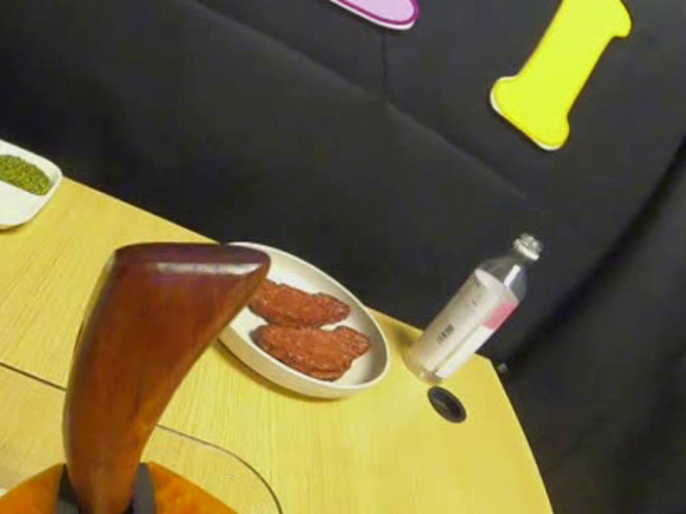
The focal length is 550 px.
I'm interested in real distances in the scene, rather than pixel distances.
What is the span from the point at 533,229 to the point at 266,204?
43.8 cm

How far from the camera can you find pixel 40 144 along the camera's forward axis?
0.58 meters

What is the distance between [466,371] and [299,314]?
0.868ft

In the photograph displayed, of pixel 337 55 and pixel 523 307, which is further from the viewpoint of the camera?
pixel 523 307

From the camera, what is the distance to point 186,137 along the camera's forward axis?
625mm

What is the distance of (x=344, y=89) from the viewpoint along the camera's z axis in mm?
641

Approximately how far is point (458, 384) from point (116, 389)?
21.96 inches

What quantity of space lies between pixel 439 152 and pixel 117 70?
1.430ft

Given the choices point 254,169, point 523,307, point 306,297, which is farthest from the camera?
point 523,307

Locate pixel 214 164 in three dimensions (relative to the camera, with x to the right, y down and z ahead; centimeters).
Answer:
(-15.9, -13.2, 65.2)

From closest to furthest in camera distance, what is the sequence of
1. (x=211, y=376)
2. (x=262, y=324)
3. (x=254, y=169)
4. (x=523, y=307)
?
(x=211, y=376) → (x=262, y=324) → (x=254, y=169) → (x=523, y=307)

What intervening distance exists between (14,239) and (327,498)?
33.5 centimetres

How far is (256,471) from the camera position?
0.32 m

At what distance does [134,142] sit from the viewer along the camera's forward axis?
2.007ft

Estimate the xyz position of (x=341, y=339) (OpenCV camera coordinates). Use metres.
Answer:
(0.001, 0.087, 0.506)

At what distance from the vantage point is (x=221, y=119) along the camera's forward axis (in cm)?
62.4

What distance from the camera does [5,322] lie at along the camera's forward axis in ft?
0.97

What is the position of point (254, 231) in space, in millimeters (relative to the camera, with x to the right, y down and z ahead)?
(-119, -39, 714)

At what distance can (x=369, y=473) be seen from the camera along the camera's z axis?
0.39 metres

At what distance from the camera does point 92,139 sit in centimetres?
59.5

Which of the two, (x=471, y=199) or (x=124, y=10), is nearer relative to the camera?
(x=124, y=10)

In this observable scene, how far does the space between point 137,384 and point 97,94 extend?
0.59 meters

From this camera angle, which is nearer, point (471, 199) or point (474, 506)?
point (474, 506)
